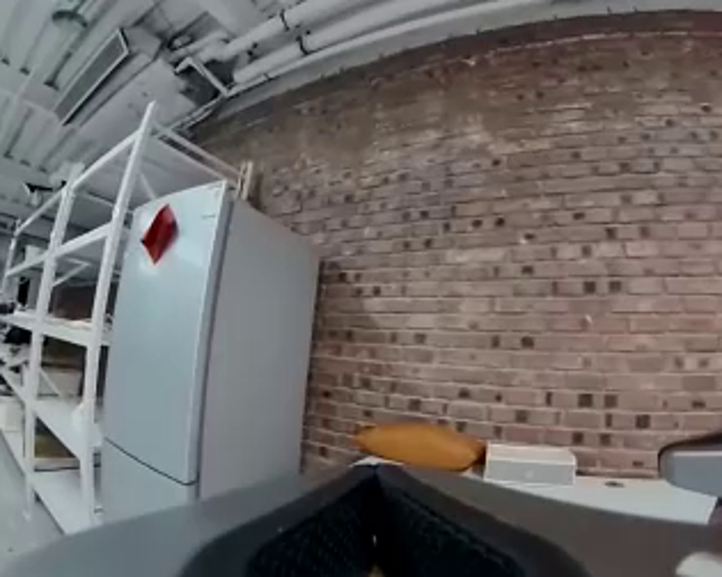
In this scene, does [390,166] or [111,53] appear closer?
[390,166]

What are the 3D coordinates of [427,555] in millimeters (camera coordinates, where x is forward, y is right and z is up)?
(75, 17, -69)

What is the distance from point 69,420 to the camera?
128.7cm

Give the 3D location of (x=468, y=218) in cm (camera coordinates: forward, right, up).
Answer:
(120.7, 38.9, 25.6)

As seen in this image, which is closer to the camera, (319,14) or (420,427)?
(420,427)

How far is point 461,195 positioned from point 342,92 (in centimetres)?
92.0

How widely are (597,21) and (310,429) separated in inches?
84.23

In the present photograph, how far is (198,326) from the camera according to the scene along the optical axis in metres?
0.848

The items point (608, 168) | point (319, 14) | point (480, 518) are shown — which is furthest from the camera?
point (319, 14)

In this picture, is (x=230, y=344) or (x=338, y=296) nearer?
(x=230, y=344)

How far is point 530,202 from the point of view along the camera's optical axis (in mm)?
1112

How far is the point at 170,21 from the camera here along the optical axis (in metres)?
1.681

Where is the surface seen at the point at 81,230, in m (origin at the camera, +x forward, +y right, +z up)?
(2.442, -2.329, 0.499)

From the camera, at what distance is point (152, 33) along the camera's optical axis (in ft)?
5.727

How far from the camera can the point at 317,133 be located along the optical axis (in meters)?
1.663

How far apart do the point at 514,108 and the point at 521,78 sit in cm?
16.2

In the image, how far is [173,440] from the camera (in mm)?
814

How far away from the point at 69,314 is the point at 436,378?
331.4cm

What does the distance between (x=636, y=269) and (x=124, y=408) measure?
1671 mm

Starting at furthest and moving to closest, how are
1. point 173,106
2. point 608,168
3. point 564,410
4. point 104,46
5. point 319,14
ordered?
point 173,106
point 104,46
point 319,14
point 608,168
point 564,410

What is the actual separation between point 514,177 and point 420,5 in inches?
34.01

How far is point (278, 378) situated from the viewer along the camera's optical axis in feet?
3.765

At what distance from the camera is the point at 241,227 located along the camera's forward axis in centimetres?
100.0
